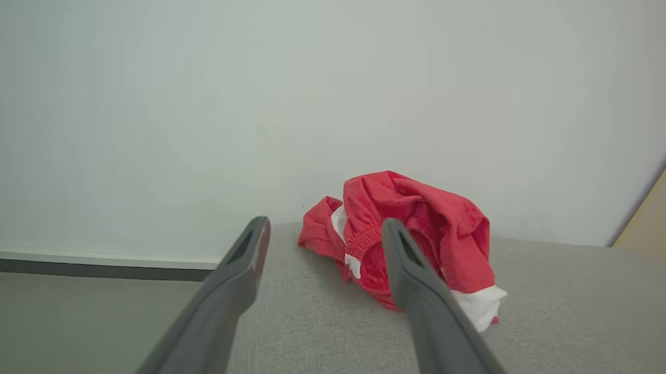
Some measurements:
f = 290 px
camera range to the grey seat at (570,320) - 35.2 cm
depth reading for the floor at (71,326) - 55.1 cm
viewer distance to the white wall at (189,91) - 57.8 cm
